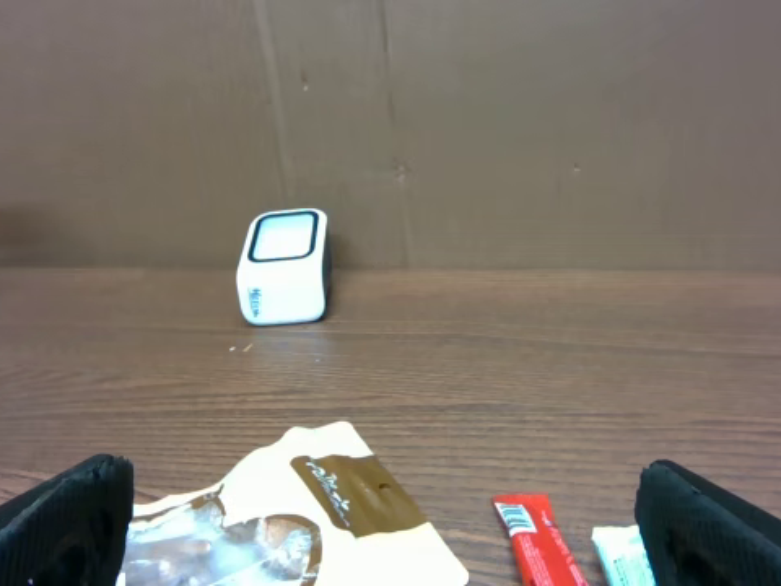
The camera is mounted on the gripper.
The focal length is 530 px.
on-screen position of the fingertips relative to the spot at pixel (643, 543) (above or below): above
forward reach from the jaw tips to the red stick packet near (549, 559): 11.5 centimetres
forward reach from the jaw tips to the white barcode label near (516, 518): 14.8 centimetres
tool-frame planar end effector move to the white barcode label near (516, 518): 7.3 centimetres to the right; 17.1 centimetres down
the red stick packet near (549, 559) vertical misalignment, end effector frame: 16.4 centimetres down
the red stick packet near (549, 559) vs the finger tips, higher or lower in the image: lower
